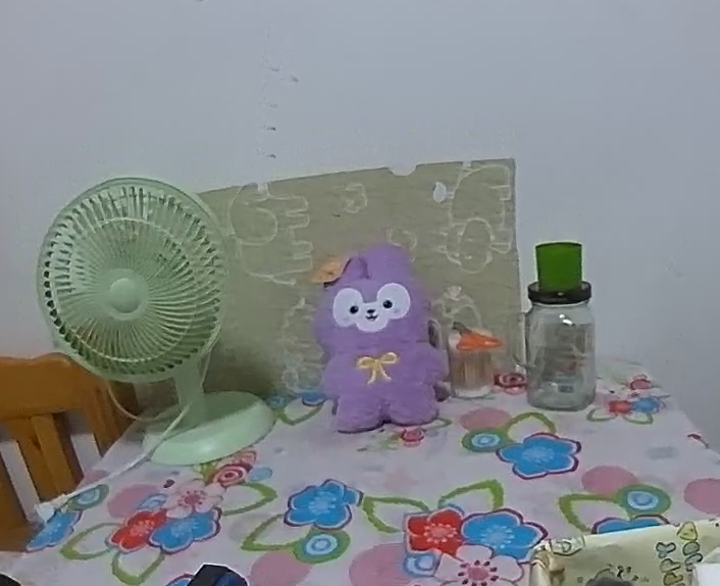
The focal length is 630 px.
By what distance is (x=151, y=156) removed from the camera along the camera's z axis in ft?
2.661

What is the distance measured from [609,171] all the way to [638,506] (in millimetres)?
452

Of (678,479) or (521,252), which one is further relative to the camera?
(521,252)

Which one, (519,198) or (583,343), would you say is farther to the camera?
(519,198)

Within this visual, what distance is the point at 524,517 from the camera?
1.631 feet

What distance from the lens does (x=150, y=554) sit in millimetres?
523

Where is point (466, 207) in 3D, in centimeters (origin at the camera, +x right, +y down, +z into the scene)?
(13.3, -11.0, 79.2)

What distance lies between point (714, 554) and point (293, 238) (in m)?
0.651

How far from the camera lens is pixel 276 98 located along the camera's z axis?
0.782 meters

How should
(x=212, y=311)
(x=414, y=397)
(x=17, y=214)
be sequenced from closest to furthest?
(x=212, y=311), (x=414, y=397), (x=17, y=214)

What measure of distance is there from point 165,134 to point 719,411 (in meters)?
0.885

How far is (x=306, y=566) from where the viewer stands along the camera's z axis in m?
0.480

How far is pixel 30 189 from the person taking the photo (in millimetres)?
836

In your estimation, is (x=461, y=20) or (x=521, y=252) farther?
(x=521, y=252)

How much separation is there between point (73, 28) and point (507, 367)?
78.7 cm

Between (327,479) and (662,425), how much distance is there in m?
0.362

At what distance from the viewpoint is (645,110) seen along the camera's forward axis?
733 millimetres

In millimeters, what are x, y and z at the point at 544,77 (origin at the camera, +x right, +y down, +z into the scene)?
(218, -279, 740)

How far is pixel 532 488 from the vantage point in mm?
539

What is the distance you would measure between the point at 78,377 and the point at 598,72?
0.812 meters

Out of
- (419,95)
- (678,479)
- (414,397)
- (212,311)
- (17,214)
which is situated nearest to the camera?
(678,479)

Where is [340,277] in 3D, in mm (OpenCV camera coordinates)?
(-25, -20, 777)

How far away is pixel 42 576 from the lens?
1.655ft
